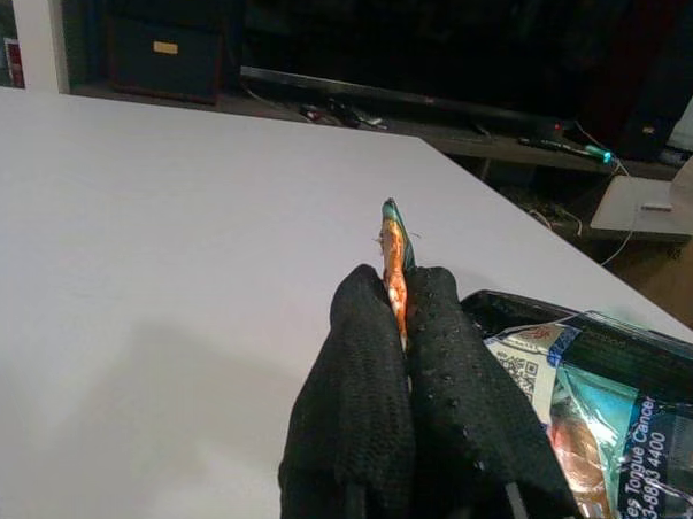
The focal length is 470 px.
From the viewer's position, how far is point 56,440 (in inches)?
7.16

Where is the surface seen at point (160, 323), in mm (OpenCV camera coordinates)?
(-99, 34, 250)

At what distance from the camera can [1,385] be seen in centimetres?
19.9

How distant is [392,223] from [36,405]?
18.1cm

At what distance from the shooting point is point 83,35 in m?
0.957

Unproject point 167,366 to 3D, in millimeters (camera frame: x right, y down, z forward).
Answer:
(-86, 51, 225)

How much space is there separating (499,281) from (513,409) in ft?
1.085

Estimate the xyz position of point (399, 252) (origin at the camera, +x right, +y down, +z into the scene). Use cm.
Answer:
(1.0, -0.1, 9.1)

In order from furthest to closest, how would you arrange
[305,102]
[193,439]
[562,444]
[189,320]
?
[305,102]
[189,320]
[193,439]
[562,444]

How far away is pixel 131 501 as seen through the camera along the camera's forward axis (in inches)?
6.57

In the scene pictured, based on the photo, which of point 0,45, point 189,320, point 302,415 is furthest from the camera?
point 0,45

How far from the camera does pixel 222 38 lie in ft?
3.301

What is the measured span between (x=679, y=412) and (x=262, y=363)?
18.1 centimetres

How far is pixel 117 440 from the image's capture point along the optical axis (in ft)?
0.612

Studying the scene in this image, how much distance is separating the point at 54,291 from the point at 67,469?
0.390ft

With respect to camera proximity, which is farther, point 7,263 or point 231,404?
point 7,263

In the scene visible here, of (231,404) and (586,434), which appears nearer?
(586,434)

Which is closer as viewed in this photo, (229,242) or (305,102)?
(229,242)

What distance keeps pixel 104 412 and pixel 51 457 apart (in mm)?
25

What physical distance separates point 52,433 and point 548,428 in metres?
0.182

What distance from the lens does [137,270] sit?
288 mm

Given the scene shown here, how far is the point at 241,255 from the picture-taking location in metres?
0.327

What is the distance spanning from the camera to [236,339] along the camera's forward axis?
25.0 cm
